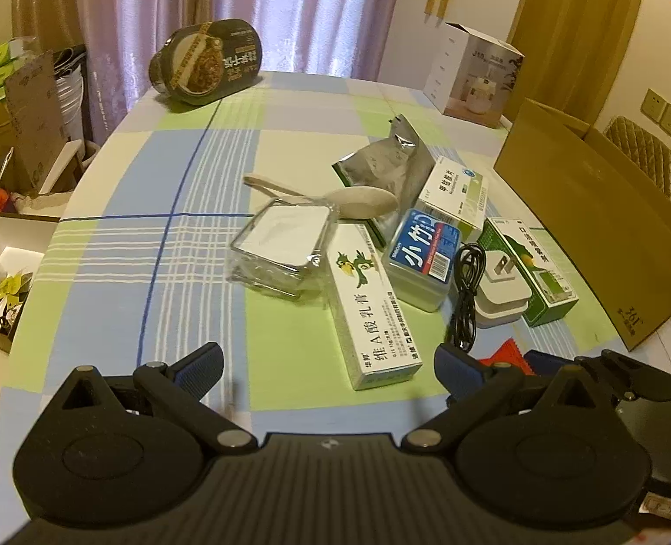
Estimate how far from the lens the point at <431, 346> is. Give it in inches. 8.8in.
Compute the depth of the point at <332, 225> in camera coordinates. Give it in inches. Close to 9.3in.
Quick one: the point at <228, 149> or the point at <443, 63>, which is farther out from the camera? Looks like the point at <443, 63>.
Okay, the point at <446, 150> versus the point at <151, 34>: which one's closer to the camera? Going with the point at <446, 150>.
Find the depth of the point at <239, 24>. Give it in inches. Somewhere near 15.5in.
